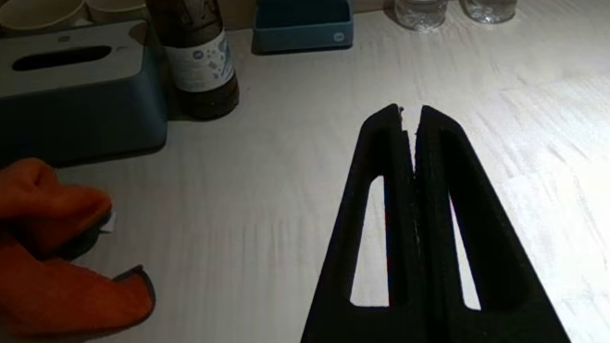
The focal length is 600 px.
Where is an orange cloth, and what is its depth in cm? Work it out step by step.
Location: (51, 298)
Edge pixels: (3, 169), (82, 332)
Size in the image = sqrt((82 - 3)^2 + (332 - 169)^2) = 181 px
Real size: about 13.7 cm
Distance from the camera = focal length * real size / size in the image = 600 * 13.7 / 181 = 45.4 cm
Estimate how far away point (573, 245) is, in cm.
48.8
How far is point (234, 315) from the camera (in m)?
0.453
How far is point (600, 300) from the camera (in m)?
0.449
